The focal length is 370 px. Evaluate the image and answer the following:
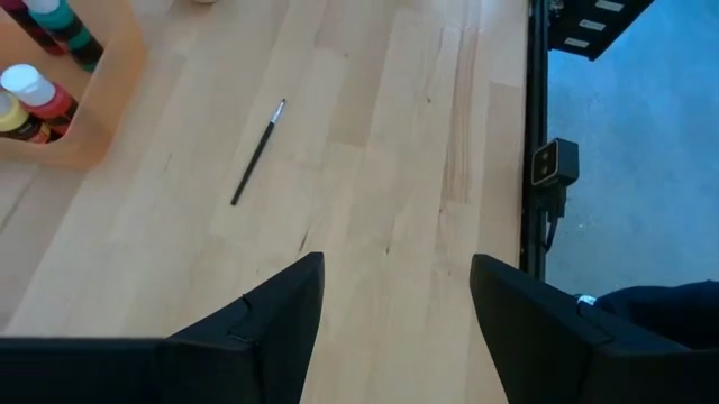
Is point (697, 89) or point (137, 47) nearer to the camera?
point (137, 47)

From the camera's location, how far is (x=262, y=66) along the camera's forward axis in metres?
0.445

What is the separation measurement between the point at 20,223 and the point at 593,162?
66.95 inches

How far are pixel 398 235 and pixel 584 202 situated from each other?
1.300 meters

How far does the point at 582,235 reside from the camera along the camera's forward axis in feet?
4.440

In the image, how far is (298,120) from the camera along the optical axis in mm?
426

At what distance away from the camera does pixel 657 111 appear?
1.596m

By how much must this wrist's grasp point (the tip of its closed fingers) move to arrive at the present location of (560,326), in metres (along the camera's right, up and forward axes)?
(0.025, -0.003, -0.044)

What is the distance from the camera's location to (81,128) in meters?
0.337

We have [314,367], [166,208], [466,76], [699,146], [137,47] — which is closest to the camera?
[314,367]

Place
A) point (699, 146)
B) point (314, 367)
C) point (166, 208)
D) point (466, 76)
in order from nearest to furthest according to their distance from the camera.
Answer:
point (314, 367)
point (166, 208)
point (466, 76)
point (699, 146)

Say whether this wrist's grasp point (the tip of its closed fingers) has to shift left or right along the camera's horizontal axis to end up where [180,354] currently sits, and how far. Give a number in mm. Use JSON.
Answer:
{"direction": "left", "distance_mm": 29}

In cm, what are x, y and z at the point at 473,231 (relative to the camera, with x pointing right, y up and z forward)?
(12.2, -2.9, 40.3)

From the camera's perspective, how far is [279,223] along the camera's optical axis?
0.382 metres

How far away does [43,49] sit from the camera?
421 millimetres

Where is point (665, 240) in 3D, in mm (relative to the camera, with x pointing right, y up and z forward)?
(1165, -136, 1383)

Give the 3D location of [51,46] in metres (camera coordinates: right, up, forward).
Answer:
(-0.353, 0.180, 0.408)

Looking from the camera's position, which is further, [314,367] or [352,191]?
[352,191]

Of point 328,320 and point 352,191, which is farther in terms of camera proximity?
point 352,191

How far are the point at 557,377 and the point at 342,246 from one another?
321 mm

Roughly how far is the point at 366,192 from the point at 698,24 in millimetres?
2388

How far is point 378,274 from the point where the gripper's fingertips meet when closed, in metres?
0.271

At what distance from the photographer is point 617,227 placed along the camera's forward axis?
54.36 inches

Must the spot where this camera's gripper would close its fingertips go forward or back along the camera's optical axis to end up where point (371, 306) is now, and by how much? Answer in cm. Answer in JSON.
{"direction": "forward", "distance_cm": 25.5}

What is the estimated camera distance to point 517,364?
0.080 m

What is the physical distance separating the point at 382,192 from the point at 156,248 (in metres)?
0.239

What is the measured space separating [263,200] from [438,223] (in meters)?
0.192
